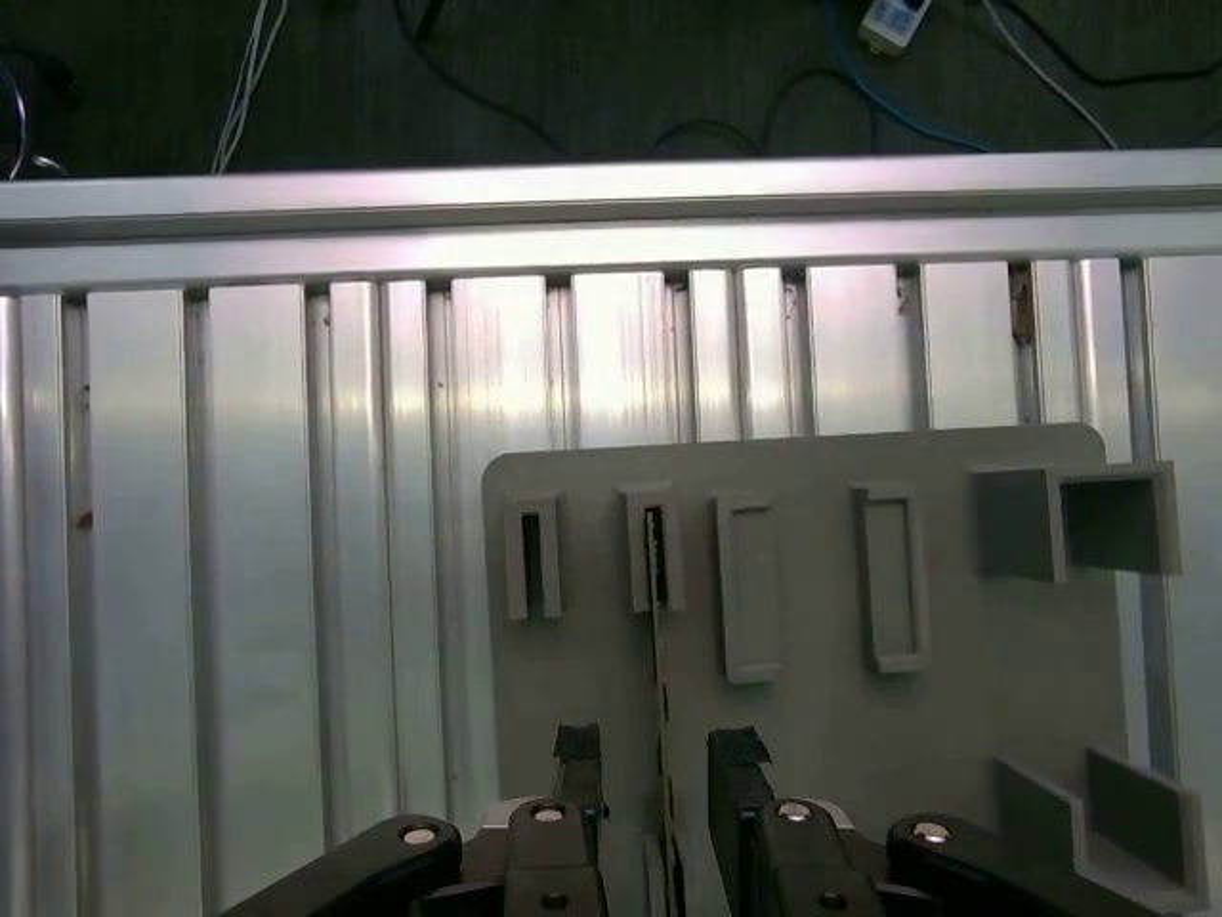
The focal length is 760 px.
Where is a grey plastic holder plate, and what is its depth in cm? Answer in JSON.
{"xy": [902, 669], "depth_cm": 23.3}
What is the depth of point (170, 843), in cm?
24.1
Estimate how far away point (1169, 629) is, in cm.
25.6
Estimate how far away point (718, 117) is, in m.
1.116
